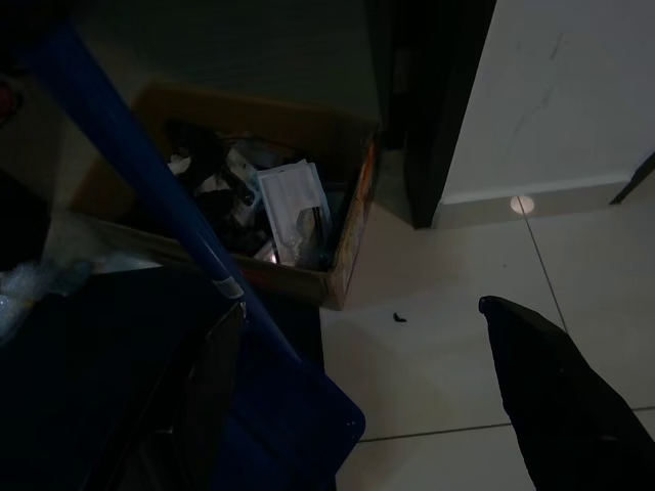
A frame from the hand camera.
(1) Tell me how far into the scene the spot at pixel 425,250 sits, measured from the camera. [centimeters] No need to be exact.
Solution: 76 centimeters.
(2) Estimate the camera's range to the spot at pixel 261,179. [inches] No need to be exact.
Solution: 26 inches.
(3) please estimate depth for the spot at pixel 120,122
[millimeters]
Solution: 148 millimeters.
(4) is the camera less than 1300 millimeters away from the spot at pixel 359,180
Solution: Yes.
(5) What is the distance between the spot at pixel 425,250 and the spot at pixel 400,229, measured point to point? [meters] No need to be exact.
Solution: 0.06 meters.
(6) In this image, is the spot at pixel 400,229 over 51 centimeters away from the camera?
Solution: Yes.
